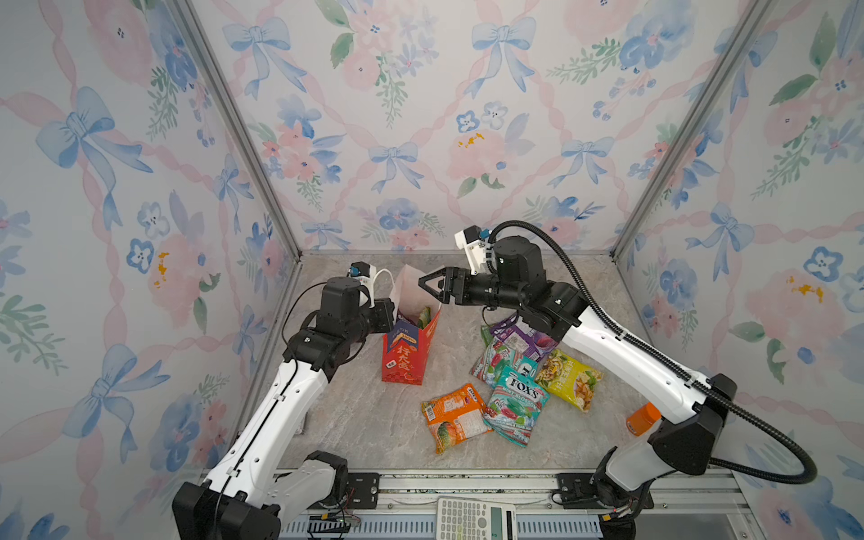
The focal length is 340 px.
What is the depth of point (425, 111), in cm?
89.3
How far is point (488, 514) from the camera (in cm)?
71.8
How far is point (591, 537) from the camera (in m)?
0.705
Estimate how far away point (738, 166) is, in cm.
79.8
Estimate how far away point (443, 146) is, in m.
0.967
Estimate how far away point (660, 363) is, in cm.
44.8
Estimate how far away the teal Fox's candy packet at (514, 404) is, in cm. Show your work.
Opposite edges: (500, 436), (527, 373)
Real size ≈ 17.8 cm
Apparent size = √((527 - 500)² + (436 - 373)²) = 69 px
Distance = focal length · real size / apparent size = 340 · 17.8 / 69 = 87.7 cm
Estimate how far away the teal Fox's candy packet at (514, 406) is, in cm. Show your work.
Opposite edges: (490, 395), (539, 416)
Real size ≈ 13.2 cm
Apparent size = √((539 - 490)² + (416 - 395)²) = 53 px
Distance = focal length · real size / apparent size = 340 · 13.2 / 53 = 84.7 cm
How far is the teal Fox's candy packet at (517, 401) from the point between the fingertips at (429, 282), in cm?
41.1
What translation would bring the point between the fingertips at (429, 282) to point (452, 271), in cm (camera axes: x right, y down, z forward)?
4.2, -1.9, -8.9
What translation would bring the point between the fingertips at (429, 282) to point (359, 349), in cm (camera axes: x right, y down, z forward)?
-13.9, 13.4, -0.3
